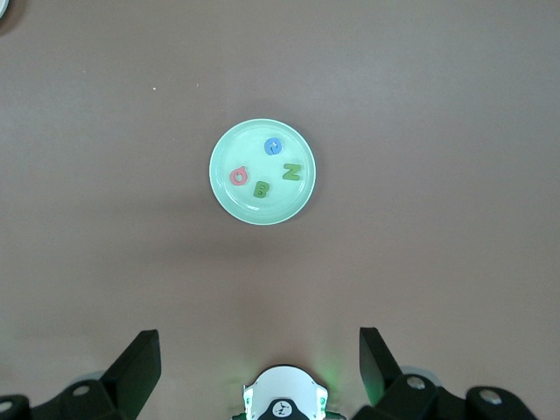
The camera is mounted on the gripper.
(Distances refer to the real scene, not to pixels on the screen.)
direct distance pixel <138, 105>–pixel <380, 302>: 62 centimeters.
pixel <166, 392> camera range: 78 centimeters.
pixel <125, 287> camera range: 72 centimeters.
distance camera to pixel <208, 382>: 76 centimeters.
